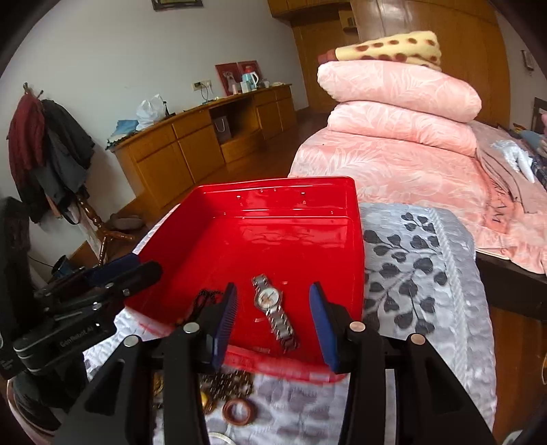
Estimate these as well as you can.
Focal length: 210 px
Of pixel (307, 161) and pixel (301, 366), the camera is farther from pixel (307, 161).
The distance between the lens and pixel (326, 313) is 8.8 cm.
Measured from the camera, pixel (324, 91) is 312.1 cm away.
